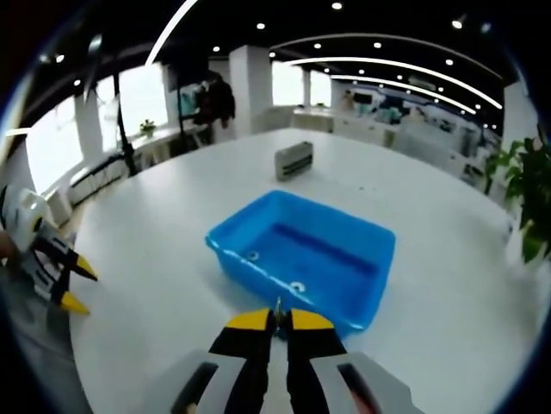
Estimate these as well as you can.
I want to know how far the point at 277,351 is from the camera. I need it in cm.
12.9 cm
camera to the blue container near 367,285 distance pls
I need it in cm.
17.8 cm
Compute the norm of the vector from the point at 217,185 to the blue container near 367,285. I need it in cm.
35.2 cm
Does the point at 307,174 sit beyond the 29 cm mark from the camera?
yes
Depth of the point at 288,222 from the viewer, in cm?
25.1 cm
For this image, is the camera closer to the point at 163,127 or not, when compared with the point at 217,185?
no
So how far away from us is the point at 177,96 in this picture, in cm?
122.7 cm
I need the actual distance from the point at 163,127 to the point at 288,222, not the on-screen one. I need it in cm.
442.8 cm
